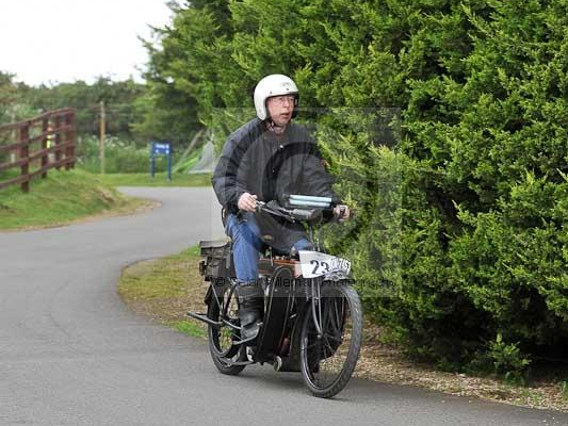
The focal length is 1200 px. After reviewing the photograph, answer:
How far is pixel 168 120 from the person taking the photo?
48785 mm

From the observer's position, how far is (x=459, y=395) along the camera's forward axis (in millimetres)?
8209

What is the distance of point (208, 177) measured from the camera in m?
51.8

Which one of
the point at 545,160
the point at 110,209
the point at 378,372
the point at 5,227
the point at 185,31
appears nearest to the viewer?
the point at 545,160

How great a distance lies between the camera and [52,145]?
31.9 m

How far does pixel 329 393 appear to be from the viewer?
795 cm

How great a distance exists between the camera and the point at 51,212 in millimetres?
27011

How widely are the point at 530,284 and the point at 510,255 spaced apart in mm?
233

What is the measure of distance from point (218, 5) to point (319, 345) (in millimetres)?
8497

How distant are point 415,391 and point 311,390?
773 mm

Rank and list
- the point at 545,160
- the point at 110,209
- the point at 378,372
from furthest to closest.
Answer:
the point at 110,209
the point at 378,372
the point at 545,160

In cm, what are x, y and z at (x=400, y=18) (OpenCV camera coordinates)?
(89, -149, 919)

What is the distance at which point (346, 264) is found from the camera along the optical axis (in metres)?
8.10

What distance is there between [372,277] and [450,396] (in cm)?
129

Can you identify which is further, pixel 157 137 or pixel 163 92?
pixel 157 137

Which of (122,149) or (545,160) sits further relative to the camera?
(122,149)

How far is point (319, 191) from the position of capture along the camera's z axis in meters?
8.67

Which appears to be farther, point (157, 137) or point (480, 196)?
point (157, 137)

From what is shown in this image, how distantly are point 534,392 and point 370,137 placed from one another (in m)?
2.30

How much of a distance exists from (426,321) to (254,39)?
13.0ft

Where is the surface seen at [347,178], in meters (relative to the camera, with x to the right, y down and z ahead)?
(0.50, -0.27, 9.39)

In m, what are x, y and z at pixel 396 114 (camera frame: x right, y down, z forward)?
(0.85, -0.74, 9.03)

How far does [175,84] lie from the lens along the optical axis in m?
34.6
